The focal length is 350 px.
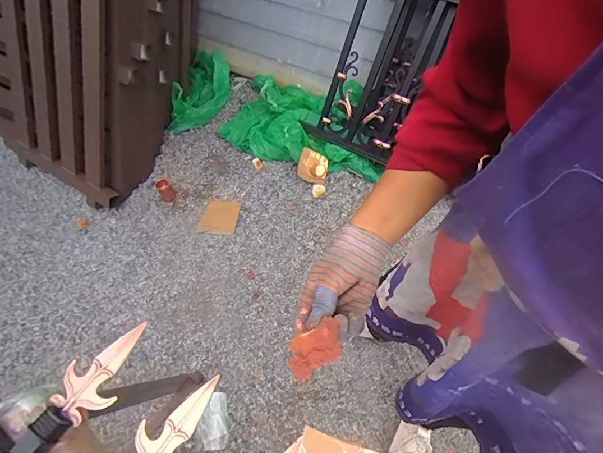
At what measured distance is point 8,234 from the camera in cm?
126.2

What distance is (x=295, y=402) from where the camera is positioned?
102.9 centimetres

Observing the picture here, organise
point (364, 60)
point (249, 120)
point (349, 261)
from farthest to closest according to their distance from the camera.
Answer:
point (249, 120) → point (364, 60) → point (349, 261)

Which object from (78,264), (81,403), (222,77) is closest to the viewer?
(81,403)

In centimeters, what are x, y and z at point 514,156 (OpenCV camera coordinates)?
(13.4, -4.4, 21.7)

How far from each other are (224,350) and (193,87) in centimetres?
126.0

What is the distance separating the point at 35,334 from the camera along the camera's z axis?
1110mm

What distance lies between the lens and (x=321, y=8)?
63.71 inches

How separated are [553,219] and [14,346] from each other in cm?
142.5

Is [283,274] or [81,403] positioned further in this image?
[283,274]

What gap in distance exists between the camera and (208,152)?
154.8 cm

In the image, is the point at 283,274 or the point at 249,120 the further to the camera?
the point at 249,120

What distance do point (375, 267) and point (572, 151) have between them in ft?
0.806

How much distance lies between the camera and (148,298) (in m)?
1.192

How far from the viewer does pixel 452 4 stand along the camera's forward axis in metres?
1.178

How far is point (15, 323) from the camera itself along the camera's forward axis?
3.684 ft

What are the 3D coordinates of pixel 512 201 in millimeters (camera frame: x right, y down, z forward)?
(138, -16, 226)

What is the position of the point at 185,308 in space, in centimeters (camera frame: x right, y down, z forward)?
(-39.3, 27.7, 116.9)

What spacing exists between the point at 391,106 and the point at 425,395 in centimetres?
112.2

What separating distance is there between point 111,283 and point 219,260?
0.376 m

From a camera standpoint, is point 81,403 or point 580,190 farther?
point 81,403

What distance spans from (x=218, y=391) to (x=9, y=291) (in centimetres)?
80.9

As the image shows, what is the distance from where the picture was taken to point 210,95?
1.674m
